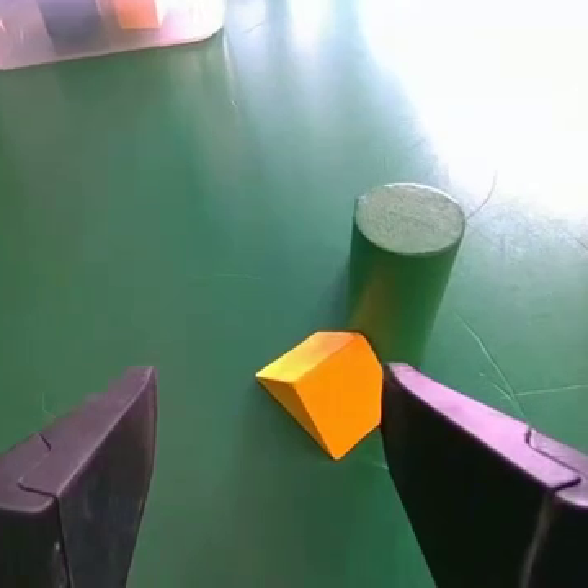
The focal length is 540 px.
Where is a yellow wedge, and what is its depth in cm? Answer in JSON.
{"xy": [330, 389], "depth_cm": 16.7}
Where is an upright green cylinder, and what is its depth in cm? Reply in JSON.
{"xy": [404, 245], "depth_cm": 14.3}
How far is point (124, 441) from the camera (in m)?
0.082
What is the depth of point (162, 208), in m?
0.258
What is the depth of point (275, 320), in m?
0.207
